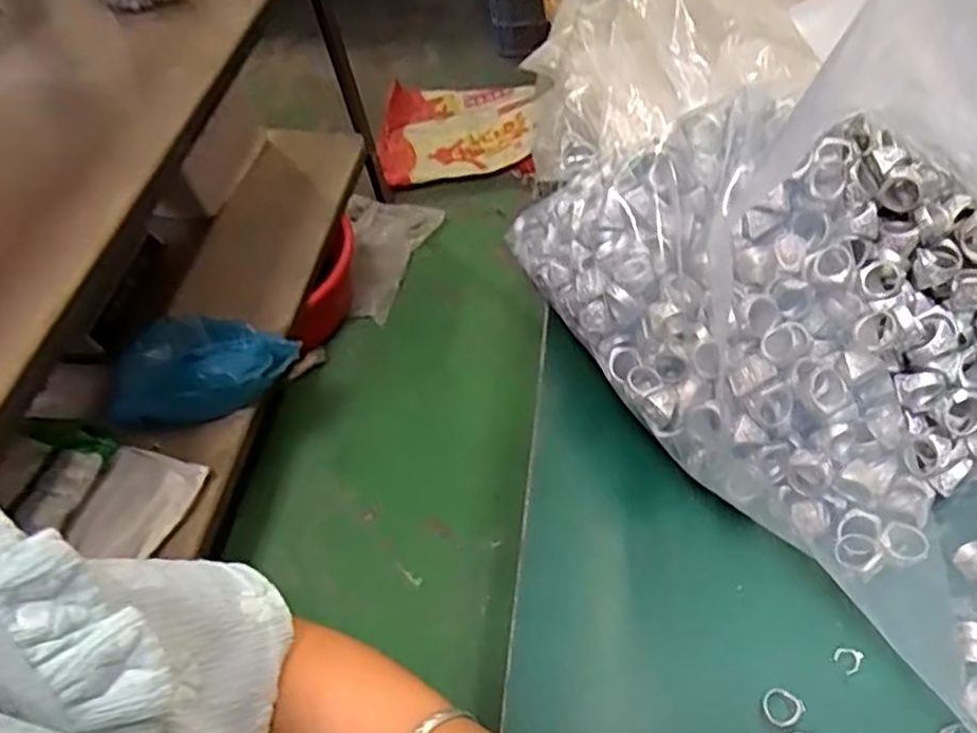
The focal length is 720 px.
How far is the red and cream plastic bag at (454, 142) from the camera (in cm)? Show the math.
Endpoints: (377, 140), (531, 138)
Actual size ≈ 38.7 cm
Apparent size = √((531 - 377)² + (140 - 138)²) = 154 px
Depth = focal length × actual size / apparent size = 720 × 38.7 / 154 = 180.9 cm
